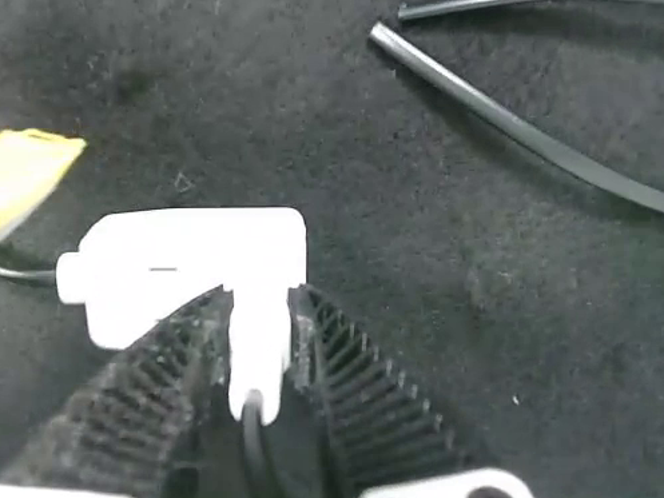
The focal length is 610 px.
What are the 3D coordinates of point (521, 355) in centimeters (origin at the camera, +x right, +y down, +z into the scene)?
(4.7, 2.7, 15.6)

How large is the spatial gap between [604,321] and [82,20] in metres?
0.14

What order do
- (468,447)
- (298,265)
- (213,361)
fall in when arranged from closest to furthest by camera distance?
(468,447)
(213,361)
(298,265)

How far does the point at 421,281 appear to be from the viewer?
0.15 m

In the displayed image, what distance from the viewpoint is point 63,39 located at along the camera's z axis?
0.442ft

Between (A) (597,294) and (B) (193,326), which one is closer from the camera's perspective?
(B) (193,326)

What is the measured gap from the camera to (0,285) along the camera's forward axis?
0.15 meters

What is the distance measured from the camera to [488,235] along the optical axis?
0.15m

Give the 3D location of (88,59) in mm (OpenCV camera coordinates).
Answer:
(-56, -44, 136)

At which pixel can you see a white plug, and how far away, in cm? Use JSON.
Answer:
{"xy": [186, 263], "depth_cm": 13.2}

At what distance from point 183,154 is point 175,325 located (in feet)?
0.15

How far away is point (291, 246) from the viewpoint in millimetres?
135

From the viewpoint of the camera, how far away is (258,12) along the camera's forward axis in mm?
136

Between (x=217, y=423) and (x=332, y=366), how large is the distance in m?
0.06

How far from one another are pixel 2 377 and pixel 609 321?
0.499 ft

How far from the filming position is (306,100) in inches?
5.53

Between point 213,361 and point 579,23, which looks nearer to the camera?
point 213,361

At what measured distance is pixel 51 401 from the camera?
152 millimetres
